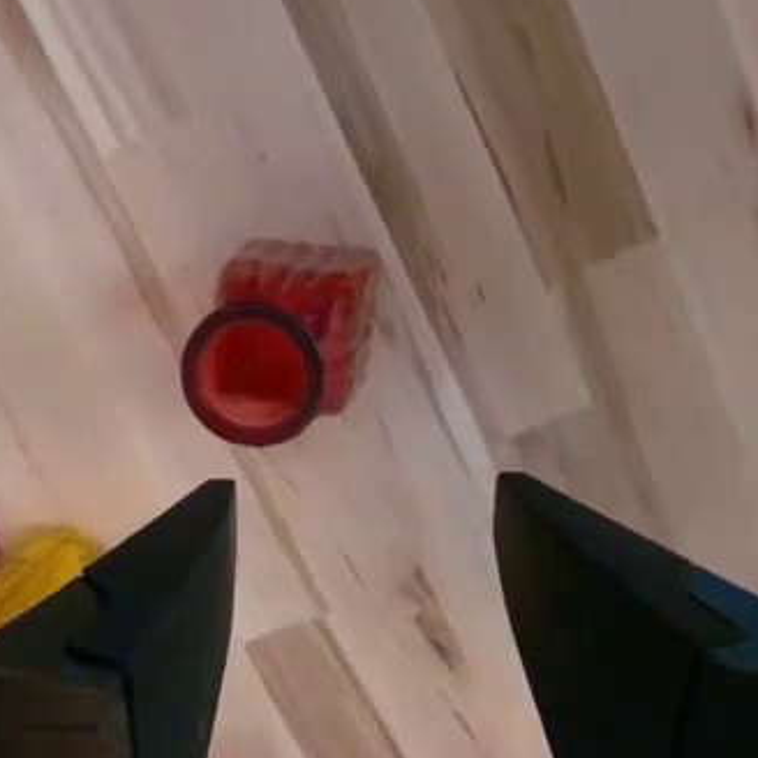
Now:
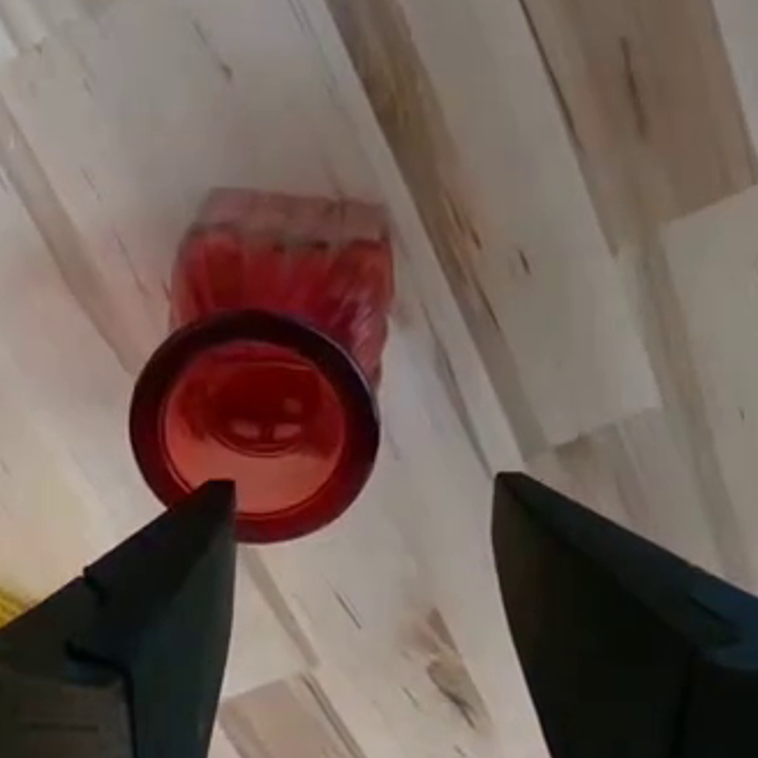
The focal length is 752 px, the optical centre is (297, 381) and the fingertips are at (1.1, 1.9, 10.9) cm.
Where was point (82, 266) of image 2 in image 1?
[156, 291]
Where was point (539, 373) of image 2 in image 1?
[495, 378]
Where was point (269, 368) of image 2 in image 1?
[264, 338]
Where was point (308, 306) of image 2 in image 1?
[298, 310]
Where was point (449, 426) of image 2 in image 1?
[427, 418]
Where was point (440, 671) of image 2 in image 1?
[424, 620]
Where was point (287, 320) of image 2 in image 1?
[275, 311]
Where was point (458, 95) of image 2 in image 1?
[428, 176]
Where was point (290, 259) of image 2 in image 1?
[290, 281]
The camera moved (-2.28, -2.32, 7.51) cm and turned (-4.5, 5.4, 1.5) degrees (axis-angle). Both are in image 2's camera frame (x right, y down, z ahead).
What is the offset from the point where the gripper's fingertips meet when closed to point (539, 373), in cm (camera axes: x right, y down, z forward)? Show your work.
In image 1: (495, 378)
Lens distortion: small
Corrected for the turn = (495, 378) rotated by (4.5, -5.4, -1.5) degrees = (420, 315)
Parallax in x = 420 - 539 = -119 px
Pixels from centre = 420 - 297 = 123 px
Depth = (focal length * move right - pixels from centre * move ahead) / parallax = (752 * (-2.28) - 123 * 7.51) / (-119) = (-1714.56 - 923.73) / (-119) = -2638.29 / (-119) = 22.2 cm
Right of the camera = (x - centre x) * depth / focal length = (539 - 297) * 22.2 / 752 = 7.1 cm
Down from the camera = (y - centre y) * depth / focal length = (373 - 381) * 22.2 / 752 = -0.2 cm
Offset = (right, down, depth) - fingertips = (7.1, -0.2, 22.2) - (1.1, 1.9, 10.9) = (6.0, -2.1, 11.3) cm
If I closed now, would that point be between the fingertips? no
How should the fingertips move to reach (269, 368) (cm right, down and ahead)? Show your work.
In image 1: (264, 338)
Lens distortion: small
Corrected for the turn = (264, 338) rotated by (4.5, -5.4, -1.5) degrees = (190, 280)
Parallax in y = 280 - 368 = -88 px
Pixels from centre = 280 - 381 = -101 px
Depth = (focal length * move down - pixels from centre * move ahead) / parallax = (752 * (-2.32) - (-101) * 7.51) / (-88) = (-1744.64 - (-758.51)) / (-88) = -986.13 / (-88) = 11.2 cm
Right of the camera = (x - centre x) * depth / focal length = (269 - 297) * 11.2 / 752 = -0.4 cm
Down from the camera = (y - centre y) * depth / focal length = (368 - 381) * 11.2 / 752 = -0.2 cm
Offset = (right, down, depth) - fingertips = (-0.4, -0.2, 11.2) - (1.1, 1.9, 10.9) = (-1.5, -2.1, 0.3) cm
If I closed now, would that point be between the fingertips? no
